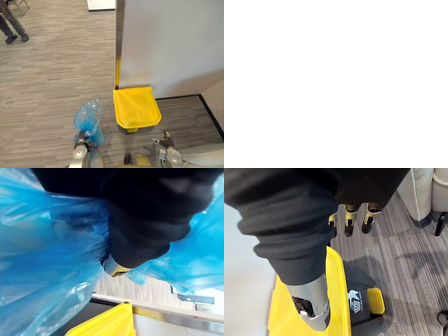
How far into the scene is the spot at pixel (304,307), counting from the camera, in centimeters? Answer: 6 centimeters.
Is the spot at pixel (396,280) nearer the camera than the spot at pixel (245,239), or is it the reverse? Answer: The spot at pixel (245,239).
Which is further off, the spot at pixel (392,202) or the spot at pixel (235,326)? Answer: The spot at pixel (392,202).
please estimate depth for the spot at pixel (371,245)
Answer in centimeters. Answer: 66 centimeters.
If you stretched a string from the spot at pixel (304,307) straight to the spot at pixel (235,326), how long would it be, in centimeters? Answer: 45 centimeters.
